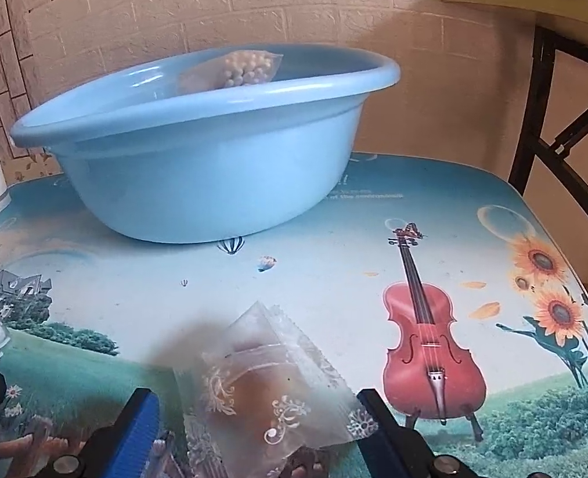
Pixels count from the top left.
(1) Where along the depth axis is point (287, 236), counting from the camera? Use inches. Leave out the unit.
Solution: 8.3
(2) Where along the depth axis is point (345, 259), counting from the camera? Use inches. Leave out the unit.
Solution: 7.6
(3) Where along the depth axis is point (42, 208), counting from the camera? Use inches. Leave out the unit.
Solution: 10.9
(4) Where along the depth axis is point (85, 466), counting from the camera? Use inches. Leave out the unit.
Solution: 2.3
(5) Where along the depth axis is point (317, 218), counting from the camera? Use inches. Leave out the unit.
Solution: 9.0
(6) Where along the depth axis is point (85, 248), counting from the camera? Use inches. Leave out the unit.
Solution: 8.4
